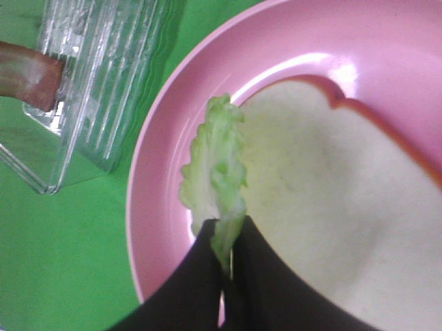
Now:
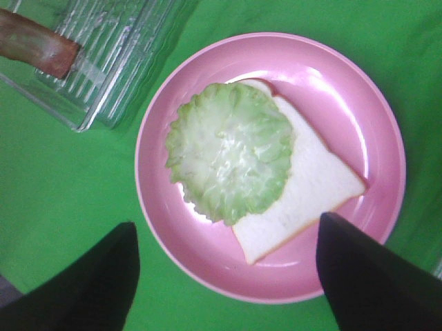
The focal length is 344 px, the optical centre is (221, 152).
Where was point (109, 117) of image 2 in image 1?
[105, 158]
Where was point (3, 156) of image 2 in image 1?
[10, 210]
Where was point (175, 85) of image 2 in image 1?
[170, 106]
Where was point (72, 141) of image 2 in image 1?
[71, 189]
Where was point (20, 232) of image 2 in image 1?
[35, 302]
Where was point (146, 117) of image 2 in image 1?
[134, 163]
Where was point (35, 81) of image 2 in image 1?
[26, 118]
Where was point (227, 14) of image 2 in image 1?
out of view
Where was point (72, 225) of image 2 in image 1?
[83, 300]
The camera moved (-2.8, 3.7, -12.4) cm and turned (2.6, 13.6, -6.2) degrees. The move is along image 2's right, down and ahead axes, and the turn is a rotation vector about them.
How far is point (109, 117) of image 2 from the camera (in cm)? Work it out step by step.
Match in image 1: (105, 158)
Lens distortion: small
With the camera's turn undone = (105, 158) rotated by (-2.6, -13.6, 6.2) degrees = (3, 156)
Disparity in x = 3 - 109 = -106 px
Pixels from centre = 3 - 221 = -218 px
Depth = (focal length · move right - pixels from centre · move ahead) / disparity = (344 · (-2.8) - (-218) · (-12.4)) / (-106) = (-963.2 - 2703.2) / (-106) = -3666.4 / (-106) = 34.6 cm
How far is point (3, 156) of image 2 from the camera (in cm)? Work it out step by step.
Match in image 1: (10, 210)
Lens distortion: small
With the camera's turn undone = (10, 210) rotated by (-2.6, -13.6, 6.2) degrees = (-135, 207)
Disparity in x = -135 - 3 = -138 px
Pixels from centre = -135 - 221 = -356 px
Depth = (focal length · move right - pixels from centre · move ahead) / disparity = (344 · (-2.8) - (-356) · (-12.4)) / (-138) = (-963.2 - 4414.4) / (-138) = -5377.6 / (-138) = 39.0 cm
